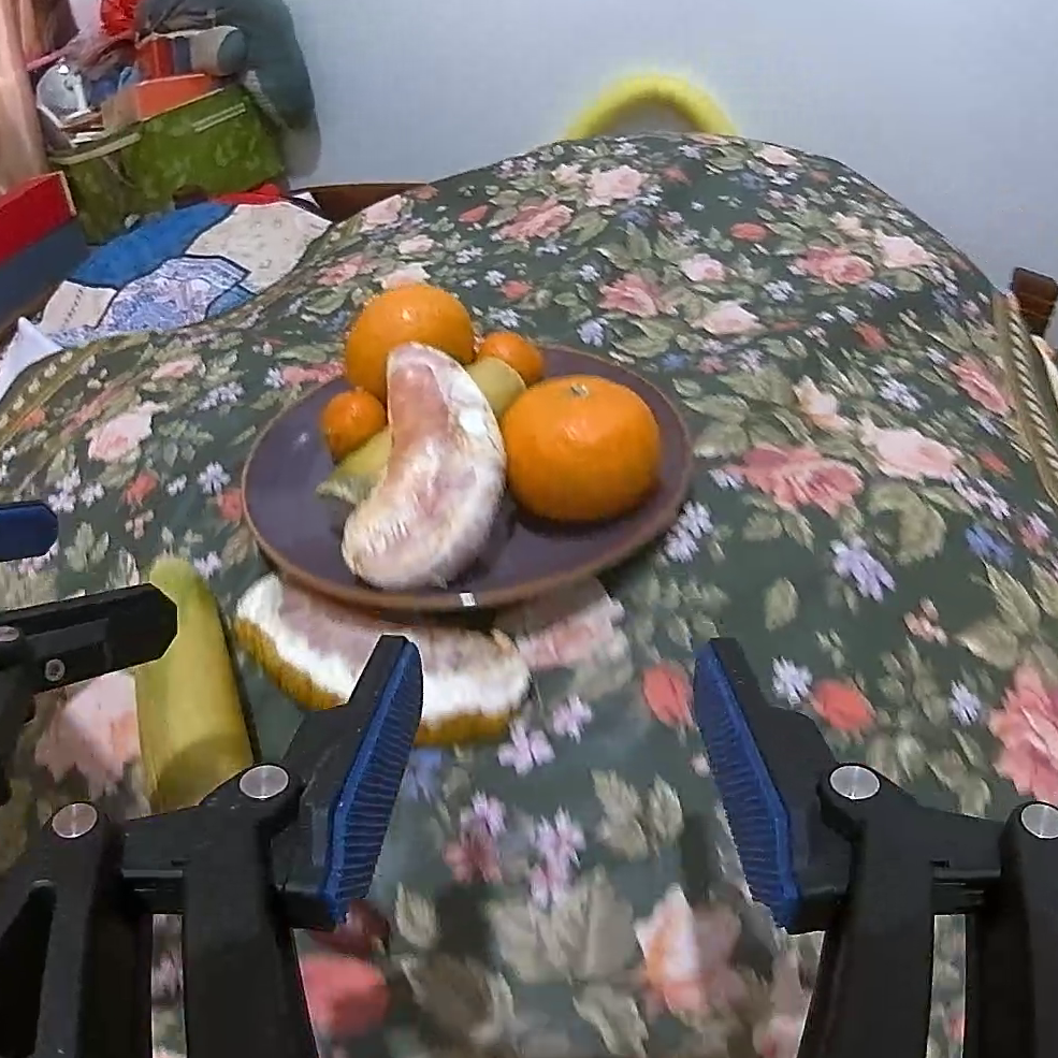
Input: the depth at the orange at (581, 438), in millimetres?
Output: 233 mm.
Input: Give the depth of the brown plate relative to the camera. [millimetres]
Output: 241 mm.
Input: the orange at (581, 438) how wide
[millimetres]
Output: 56 mm.
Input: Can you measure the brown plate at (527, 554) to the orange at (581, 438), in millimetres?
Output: 46 mm.
